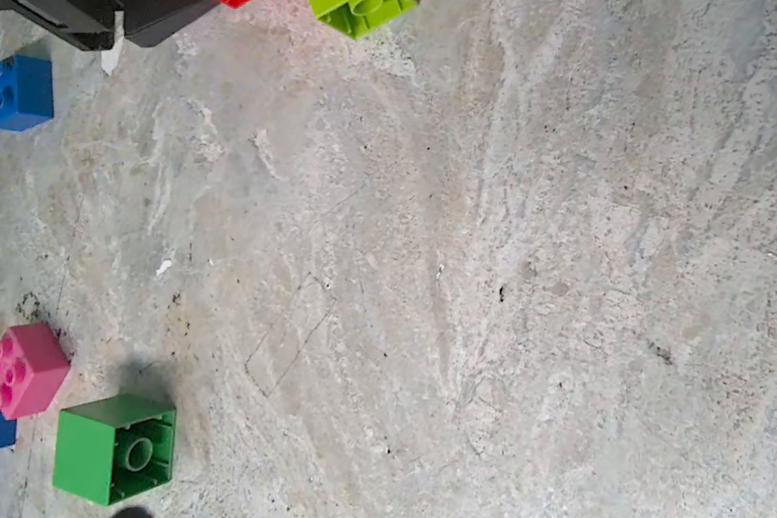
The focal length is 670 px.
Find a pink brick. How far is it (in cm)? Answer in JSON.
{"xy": [23, 374], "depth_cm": 33.7}
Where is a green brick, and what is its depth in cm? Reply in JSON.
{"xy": [116, 436], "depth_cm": 29.2}
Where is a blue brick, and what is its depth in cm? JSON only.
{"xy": [16, 86], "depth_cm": 36.2}
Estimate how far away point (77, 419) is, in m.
0.297
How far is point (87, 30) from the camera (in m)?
0.304
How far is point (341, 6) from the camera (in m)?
0.284
